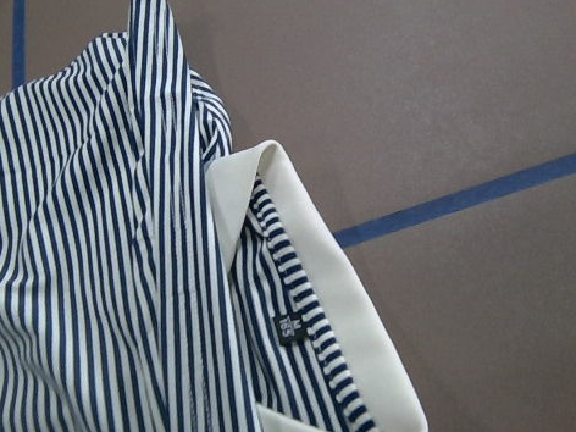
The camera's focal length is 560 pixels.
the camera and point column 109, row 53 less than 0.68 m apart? Yep
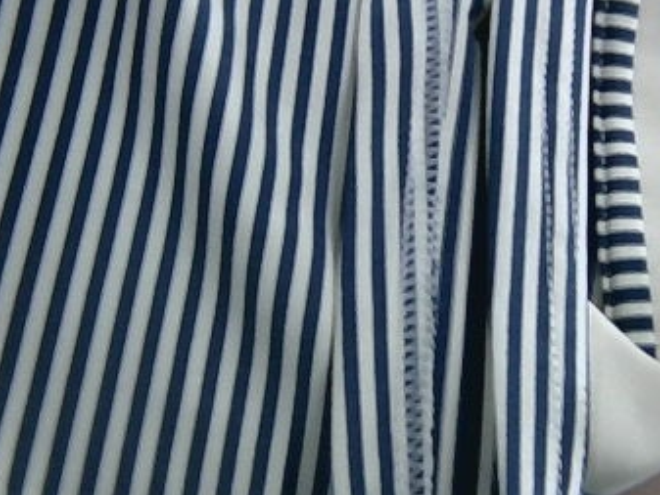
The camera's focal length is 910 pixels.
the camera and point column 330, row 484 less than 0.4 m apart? Yep
